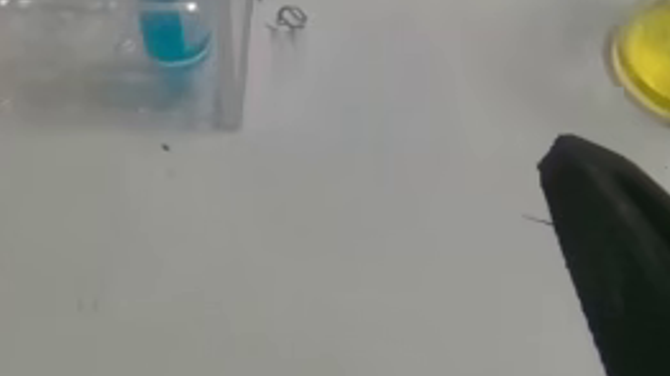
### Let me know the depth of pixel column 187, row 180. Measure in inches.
Roughly 13.1 in.

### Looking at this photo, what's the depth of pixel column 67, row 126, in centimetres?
Maybe 34.4 cm.

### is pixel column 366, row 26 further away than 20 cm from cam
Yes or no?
Yes

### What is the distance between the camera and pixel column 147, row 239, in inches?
12.4 in or so.

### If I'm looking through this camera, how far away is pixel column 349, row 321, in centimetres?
Close to 30.5 cm.

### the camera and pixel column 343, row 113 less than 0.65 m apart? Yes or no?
Yes

